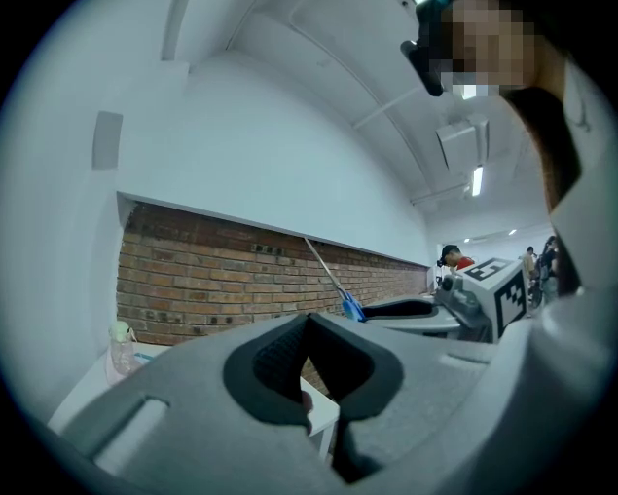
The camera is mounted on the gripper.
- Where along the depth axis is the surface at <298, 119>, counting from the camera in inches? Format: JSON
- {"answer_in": 39.3}
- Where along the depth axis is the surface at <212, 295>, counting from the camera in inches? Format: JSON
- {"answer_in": 26.2}
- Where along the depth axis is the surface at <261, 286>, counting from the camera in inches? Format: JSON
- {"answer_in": 32.8}
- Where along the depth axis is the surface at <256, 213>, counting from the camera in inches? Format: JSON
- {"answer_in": 28.4}
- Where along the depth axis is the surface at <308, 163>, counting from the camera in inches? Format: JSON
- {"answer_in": 39.2}
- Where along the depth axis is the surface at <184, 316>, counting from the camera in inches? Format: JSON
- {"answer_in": 22.1}
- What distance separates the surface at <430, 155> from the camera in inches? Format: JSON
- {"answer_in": 79.8}
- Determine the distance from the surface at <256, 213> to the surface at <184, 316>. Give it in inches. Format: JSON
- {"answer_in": 25.2}
